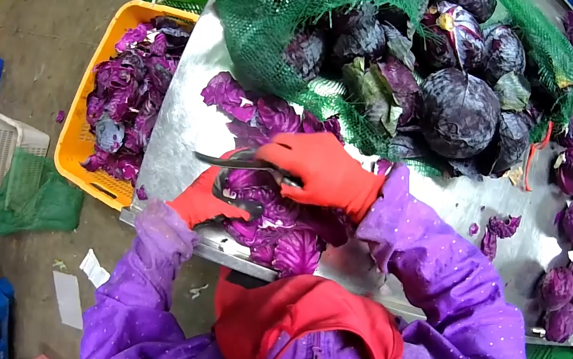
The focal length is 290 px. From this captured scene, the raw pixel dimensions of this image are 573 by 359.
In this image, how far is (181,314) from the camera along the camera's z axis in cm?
123.7

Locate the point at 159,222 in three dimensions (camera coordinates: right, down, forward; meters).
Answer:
(-0.162, 0.055, 0.346)

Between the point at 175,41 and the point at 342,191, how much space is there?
68.5 centimetres

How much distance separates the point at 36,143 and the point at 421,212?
1.531 metres

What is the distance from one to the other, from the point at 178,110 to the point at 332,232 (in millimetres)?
339

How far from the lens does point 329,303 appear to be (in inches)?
11.54

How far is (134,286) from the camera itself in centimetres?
31.0

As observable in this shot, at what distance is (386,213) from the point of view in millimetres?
297

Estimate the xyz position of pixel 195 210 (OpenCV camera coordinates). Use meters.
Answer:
(-0.119, 0.040, 0.369)

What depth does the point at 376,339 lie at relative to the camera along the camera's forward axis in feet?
0.907

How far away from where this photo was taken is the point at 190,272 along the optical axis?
4.009 feet

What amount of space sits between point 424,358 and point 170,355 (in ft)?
0.814

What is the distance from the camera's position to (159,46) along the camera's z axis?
72.5cm

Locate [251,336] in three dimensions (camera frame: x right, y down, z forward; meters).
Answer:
(-0.030, 0.147, 0.243)

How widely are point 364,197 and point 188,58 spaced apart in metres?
0.396

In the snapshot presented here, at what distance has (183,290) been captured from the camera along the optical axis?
1222 mm

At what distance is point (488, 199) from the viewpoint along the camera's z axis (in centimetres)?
51.9

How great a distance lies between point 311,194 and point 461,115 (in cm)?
26.8
